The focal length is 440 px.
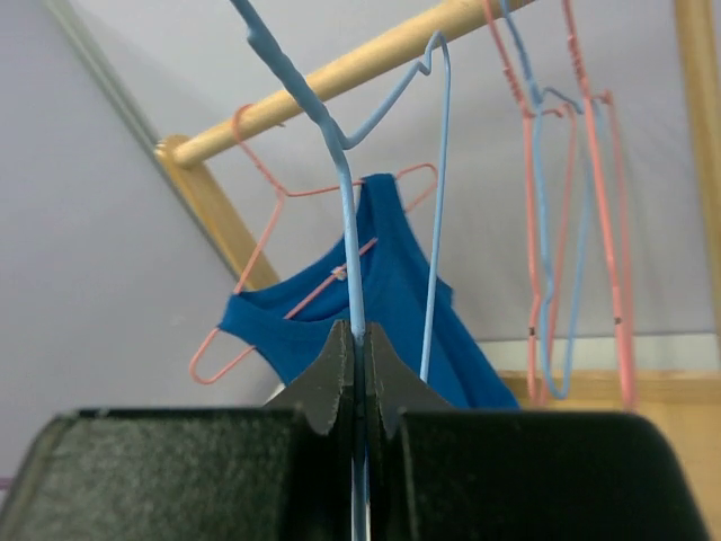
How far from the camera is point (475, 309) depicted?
821 millimetres

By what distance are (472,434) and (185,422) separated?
0.071ft

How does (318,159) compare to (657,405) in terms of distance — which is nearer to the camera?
(657,405)

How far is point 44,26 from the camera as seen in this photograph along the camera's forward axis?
0.777 m

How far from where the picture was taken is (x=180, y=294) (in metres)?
0.931

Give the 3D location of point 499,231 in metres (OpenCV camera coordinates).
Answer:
(0.213, -0.069, 0.696)

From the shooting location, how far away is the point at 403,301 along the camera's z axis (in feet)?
1.844

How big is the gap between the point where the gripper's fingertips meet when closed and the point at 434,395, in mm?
64

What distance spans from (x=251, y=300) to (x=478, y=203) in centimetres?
38.2

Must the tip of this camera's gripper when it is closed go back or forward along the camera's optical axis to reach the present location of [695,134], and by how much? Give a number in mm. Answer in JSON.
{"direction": "forward", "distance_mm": 146}

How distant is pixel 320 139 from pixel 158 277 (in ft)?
1.477

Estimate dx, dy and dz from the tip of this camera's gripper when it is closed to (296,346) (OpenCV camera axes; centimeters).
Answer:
(-7.6, 6.2, 35.5)

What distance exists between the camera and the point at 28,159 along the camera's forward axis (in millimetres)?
736

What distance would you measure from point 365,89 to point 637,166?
1.250ft

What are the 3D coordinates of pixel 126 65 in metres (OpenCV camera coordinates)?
(-0.456, -0.400, 0.834)

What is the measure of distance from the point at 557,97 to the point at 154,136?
77.0 cm

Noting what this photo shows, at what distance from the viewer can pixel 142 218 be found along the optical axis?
34.78 inches

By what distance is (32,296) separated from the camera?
720 mm

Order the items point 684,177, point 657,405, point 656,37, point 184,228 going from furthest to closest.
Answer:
point 184,228 → point 657,405 → point 684,177 → point 656,37

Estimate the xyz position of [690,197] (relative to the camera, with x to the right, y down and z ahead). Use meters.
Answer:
(0.411, -0.098, 0.551)

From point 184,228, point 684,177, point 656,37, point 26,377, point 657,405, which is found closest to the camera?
point 656,37

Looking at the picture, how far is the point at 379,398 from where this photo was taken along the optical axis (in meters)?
0.084

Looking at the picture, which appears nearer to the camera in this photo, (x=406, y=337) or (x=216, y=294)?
(x=406, y=337)

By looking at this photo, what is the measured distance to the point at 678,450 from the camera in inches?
21.03

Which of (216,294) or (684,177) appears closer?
(684,177)

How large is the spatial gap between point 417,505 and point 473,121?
2.083 feet

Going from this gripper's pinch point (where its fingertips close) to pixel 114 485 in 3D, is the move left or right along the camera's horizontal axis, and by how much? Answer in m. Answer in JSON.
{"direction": "left", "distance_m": 0.016}
